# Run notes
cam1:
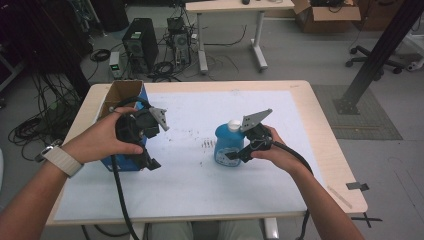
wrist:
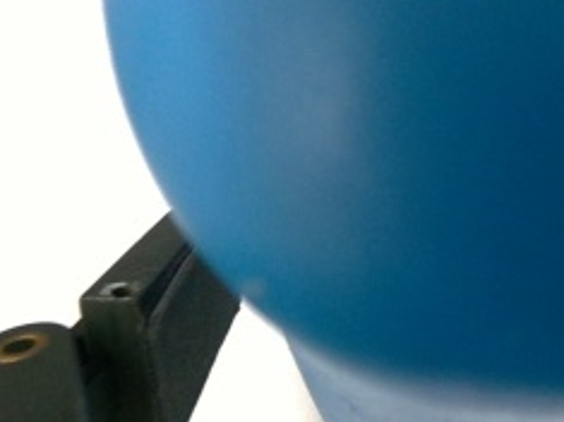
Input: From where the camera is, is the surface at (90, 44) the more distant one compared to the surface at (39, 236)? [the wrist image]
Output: yes
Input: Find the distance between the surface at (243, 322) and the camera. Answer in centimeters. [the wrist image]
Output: 18.9
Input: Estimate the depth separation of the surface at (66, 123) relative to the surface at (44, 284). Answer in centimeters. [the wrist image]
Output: 4.2
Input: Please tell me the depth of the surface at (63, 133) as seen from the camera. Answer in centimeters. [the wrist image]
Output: 25.3
